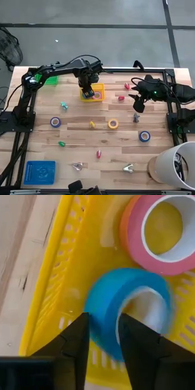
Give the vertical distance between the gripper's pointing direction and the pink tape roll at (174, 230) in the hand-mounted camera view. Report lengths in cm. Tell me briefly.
I'd say 5.6 cm up.

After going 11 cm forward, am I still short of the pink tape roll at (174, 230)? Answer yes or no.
no

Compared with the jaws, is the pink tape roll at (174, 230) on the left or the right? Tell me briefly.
My answer: right.

